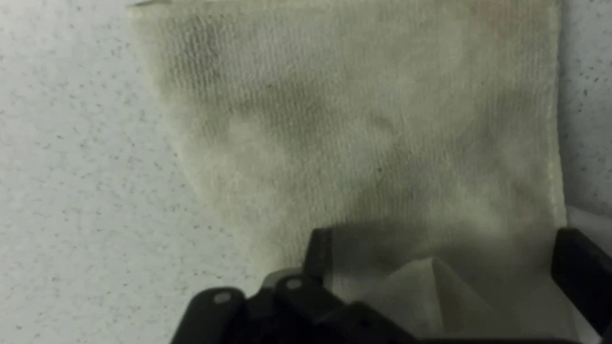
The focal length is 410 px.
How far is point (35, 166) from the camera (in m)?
0.183
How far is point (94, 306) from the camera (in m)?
0.210
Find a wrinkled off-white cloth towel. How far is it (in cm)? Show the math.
Location: (357, 100)
Opposite edges: (181, 162), (559, 162)
Span in the image = 559 − 181 = 378 px
Physical span ≈ 15.6 cm
Depth = focal length × physical span / span in the image = 410 × 15.6 / 378 = 16.9 cm
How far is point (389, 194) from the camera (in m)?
0.172
